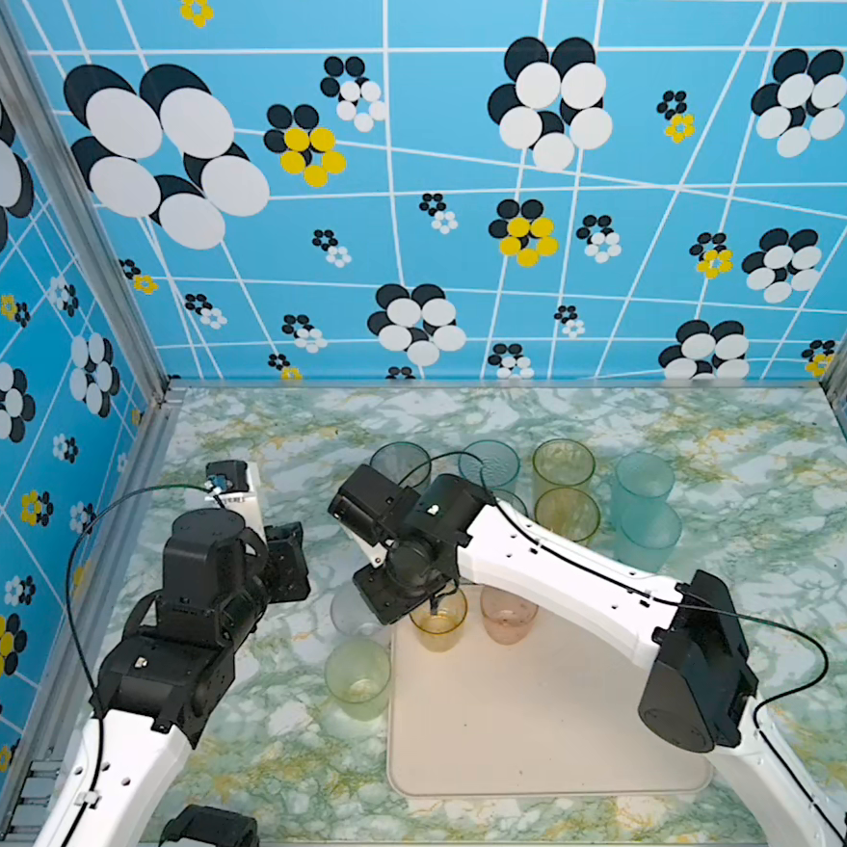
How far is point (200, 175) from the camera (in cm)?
98.1
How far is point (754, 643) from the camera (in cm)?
93.3
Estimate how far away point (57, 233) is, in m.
0.977
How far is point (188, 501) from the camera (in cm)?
108.6
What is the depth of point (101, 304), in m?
1.094
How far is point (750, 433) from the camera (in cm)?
116.5
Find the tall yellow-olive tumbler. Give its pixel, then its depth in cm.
(560, 457), 97.6 cm
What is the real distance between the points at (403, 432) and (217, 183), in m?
0.457
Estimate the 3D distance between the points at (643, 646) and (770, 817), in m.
0.238
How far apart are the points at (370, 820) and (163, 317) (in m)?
0.822
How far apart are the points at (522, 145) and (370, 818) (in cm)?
85.8
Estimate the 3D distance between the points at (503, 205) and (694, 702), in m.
0.735
